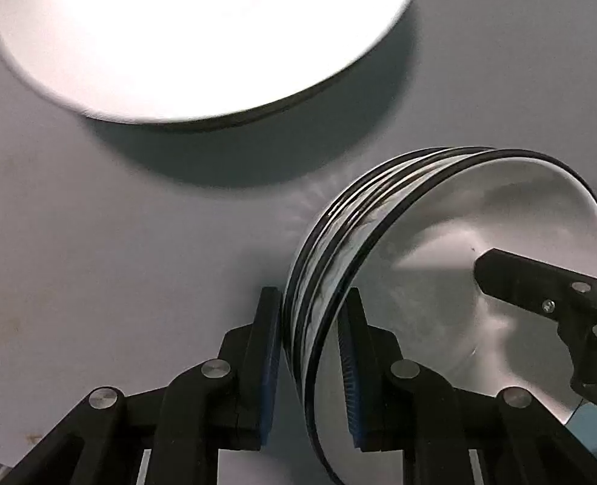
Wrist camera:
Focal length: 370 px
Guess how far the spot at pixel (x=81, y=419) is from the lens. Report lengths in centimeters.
roughly 6.0 cm

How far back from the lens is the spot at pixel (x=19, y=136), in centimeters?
roughly 14.3 cm

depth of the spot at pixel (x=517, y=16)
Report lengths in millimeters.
roughly 172 mm

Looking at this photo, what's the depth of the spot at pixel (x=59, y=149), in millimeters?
roughly 149 mm

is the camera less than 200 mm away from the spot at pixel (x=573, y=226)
yes

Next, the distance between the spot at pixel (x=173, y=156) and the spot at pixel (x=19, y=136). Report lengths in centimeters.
roughly 8.7 cm

